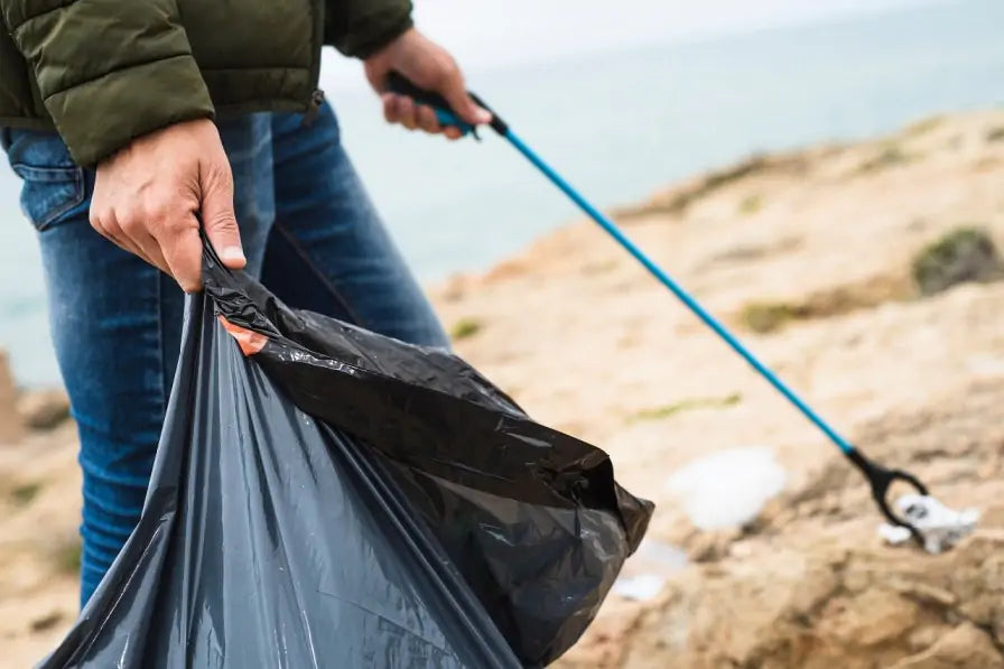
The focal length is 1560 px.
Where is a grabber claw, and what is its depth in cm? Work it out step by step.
Position in the image: (914, 510)
Endpoints: (847, 455), (958, 541)
Span in the image = √((958 - 847)² + (541 - 455)²) = 140 px
Real span ≈ 14.4 cm
Depth = focal length × real span / span in the image = 1560 × 14.4 / 140 = 160.5 cm
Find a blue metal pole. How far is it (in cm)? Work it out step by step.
Position in the image: (679, 293)
Endpoints: (508, 131), (854, 451)
Span in the image = √((854 - 508)² + (451 - 131)²) = 471 px
Real span ≈ 49.3 cm
Depth = focal length × real span / span in the image = 1560 × 49.3 / 471 = 163.3 cm
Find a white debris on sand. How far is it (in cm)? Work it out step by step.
Position in the image: (728, 486)
Endpoints: (682, 500), (783, 470)
Span in the image = √((783 - 682)² + (500 - 470)²) = 105 px
Real span ≈ 12.3 cm
Depth = focal length × real span / span in the image = 1560 × 12.3 / 105 = 182.7 cm
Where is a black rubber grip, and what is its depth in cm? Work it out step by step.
Position in the image: (438, 100)
Endpoints: (387, 81), (508, 126)
Span in the image = √((508 - 387)² + (126 - 81)²) = 129 px
Real span ≈ 13.2 cm
Depth = focal length × real span / span in the image = 1560 × 13.2 / 129 = 159.6 cm
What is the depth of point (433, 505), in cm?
120.6
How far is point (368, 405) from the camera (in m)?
1.172
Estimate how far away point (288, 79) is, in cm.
124.6
